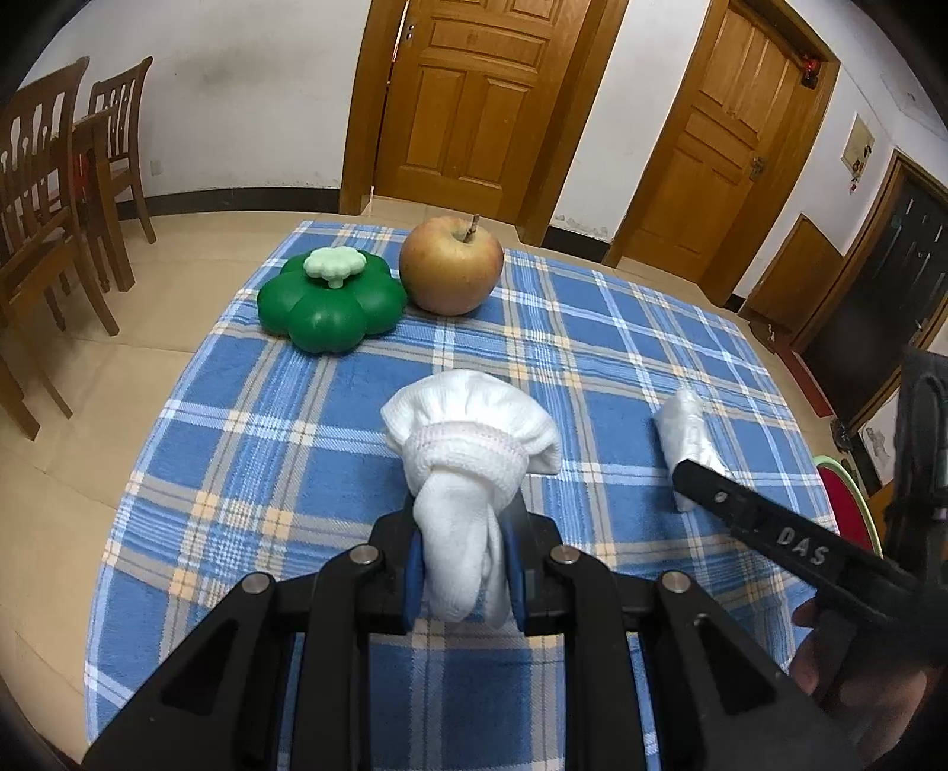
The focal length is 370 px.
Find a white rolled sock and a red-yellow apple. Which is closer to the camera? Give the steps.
White rolled sock: pixel (471, 457), depth ~ 9.6 cm
Red-yellow apple: pixel (452, 264), depth ~ 21.1 cm
Depths: 9.6 < 21.1
Closer to the camera: white rolled sock
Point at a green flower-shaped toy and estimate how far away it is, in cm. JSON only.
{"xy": [332, 300], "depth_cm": 19.4}
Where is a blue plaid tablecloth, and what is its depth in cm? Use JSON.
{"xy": [593, 333], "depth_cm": 27.8}
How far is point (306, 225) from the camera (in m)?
0.307
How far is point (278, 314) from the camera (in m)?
0.188
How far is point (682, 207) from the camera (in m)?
1.649
